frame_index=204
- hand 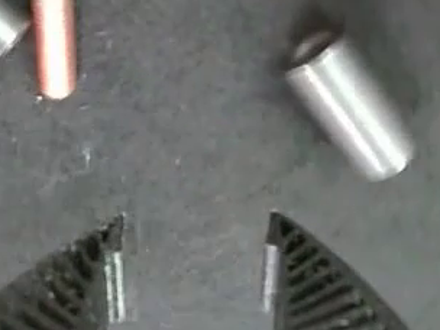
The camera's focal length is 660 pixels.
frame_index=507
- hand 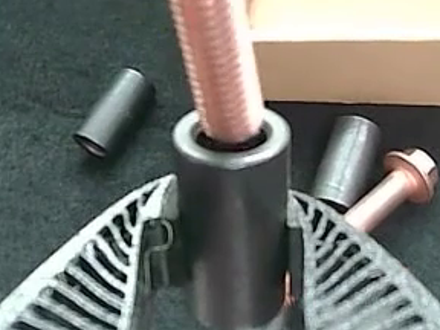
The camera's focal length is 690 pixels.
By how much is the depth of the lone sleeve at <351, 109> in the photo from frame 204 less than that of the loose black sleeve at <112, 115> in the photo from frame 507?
12.0 cm
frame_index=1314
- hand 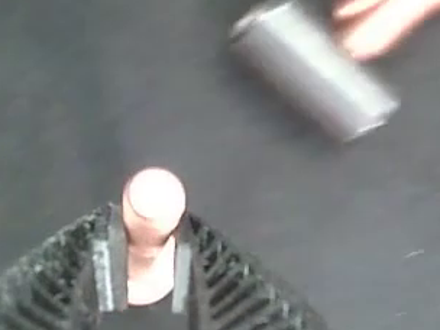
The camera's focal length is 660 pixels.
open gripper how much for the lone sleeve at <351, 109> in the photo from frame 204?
1.9 cm
